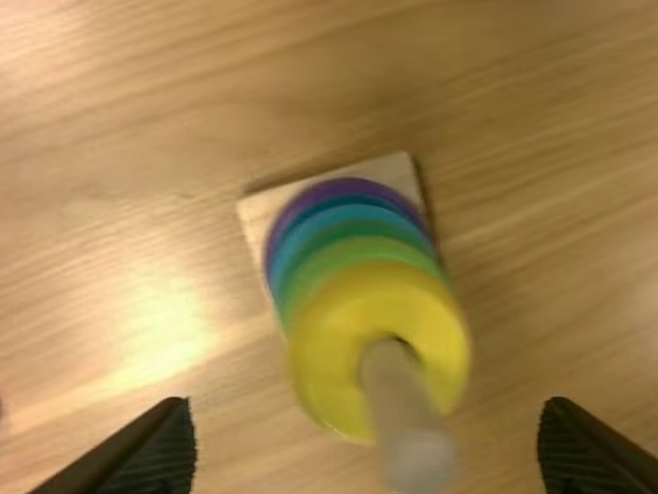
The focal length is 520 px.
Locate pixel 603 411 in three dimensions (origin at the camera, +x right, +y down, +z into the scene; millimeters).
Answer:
(164, 98, 299)

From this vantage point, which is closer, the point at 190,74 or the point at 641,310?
the point at 190,74

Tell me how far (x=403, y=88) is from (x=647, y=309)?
0.19 metres

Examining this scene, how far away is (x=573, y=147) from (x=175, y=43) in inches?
8.08

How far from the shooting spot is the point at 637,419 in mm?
300

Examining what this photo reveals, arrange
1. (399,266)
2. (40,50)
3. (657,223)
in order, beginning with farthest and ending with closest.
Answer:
(657,223) → (40,50) → (399,266)

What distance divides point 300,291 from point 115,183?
5.46 inches

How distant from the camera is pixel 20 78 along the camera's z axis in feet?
0.81

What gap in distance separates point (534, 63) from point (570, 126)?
38 millimetres

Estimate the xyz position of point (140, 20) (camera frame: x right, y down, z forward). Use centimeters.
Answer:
(-8.6, -10.4, 24.5)

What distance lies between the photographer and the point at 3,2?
0.24 metres

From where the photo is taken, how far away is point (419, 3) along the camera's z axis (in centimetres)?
25.0

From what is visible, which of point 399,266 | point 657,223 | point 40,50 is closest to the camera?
point 399,266

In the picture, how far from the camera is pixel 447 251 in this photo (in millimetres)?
274

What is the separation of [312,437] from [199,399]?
0.07 m

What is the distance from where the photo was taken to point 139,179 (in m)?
0.26

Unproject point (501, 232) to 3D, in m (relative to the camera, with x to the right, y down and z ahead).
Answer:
(0.092, -0.008, 0.274)

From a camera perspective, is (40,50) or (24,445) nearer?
(40,50)

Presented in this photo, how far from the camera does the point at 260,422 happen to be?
28.6cm

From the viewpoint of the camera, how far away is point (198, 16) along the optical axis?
0.25m

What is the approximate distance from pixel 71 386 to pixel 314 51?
210mm

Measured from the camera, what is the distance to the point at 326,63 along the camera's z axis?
0.25 m
